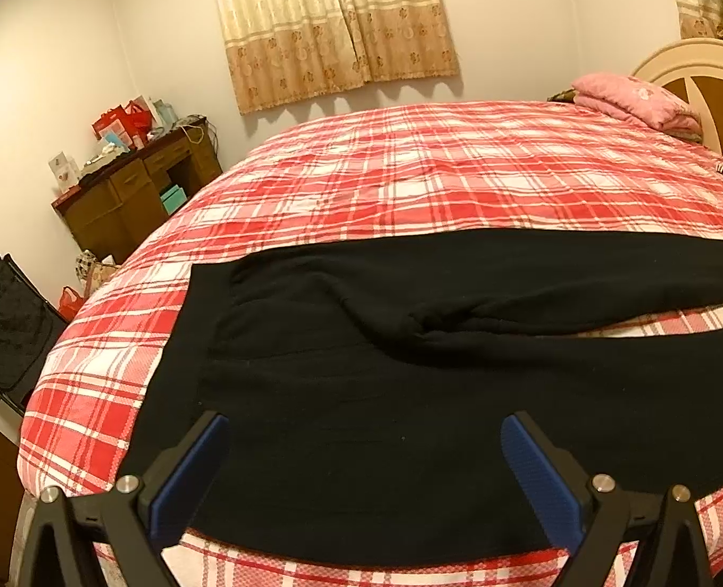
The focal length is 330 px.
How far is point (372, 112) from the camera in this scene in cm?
118.4

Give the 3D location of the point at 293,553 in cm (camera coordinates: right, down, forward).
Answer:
(-3.8, 14.3, 13.5)

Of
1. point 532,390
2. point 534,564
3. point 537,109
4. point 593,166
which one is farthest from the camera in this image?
point 537,109

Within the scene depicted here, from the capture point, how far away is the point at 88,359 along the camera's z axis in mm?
274

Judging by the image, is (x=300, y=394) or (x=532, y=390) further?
(x=300, y=394)

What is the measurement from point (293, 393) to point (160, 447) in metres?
0.112

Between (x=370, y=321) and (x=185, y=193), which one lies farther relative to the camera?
(x=185, y=193)

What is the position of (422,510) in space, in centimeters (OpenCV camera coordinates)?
(3.3, 11.5, 14.4)

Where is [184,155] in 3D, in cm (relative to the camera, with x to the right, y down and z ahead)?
(-118.8, -95.9, 183.9)

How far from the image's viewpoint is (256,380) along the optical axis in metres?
0.227

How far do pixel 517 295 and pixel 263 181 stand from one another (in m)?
0.541

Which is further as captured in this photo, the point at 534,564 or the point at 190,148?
the point at 190,148

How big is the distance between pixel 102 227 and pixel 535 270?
198.8cm

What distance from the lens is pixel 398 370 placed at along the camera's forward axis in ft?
0.705

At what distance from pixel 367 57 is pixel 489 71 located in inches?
32.12

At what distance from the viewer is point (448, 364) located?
0.210 metres

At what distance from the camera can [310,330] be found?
26.0 centimetres

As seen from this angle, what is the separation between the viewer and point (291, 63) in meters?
1.757

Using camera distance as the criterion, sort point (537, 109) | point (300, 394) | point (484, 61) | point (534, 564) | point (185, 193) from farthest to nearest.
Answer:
point (185, 193) → point (484, 61) → point (537, 109) → point (300, 394) → point (534, 564)

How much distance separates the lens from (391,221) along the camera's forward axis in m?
0.395

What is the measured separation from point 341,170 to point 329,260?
329 mm

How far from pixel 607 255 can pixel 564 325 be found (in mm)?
132

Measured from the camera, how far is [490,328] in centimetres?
21.7
